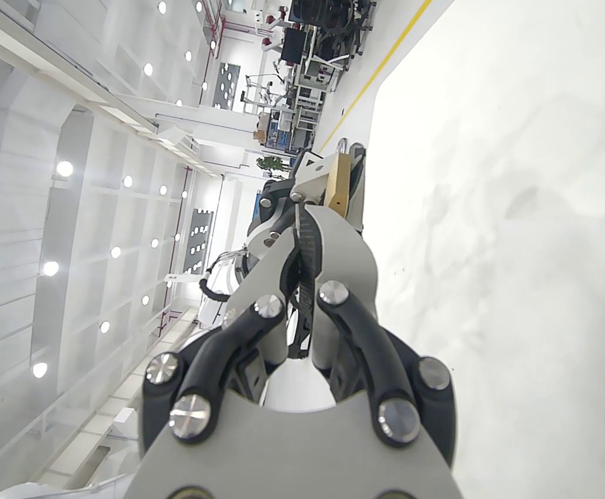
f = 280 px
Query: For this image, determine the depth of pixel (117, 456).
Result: Maybe 444.4 cm.
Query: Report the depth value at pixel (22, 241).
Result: Its depth is about 277.5 cm.
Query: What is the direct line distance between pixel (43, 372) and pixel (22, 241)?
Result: That's roughly 193.9 cm.
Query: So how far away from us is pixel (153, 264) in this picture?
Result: Pixel (153, 264) sits about 579.1 cm away.
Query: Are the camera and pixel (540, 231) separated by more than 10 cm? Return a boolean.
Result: true
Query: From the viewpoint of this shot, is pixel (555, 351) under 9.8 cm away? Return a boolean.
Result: false
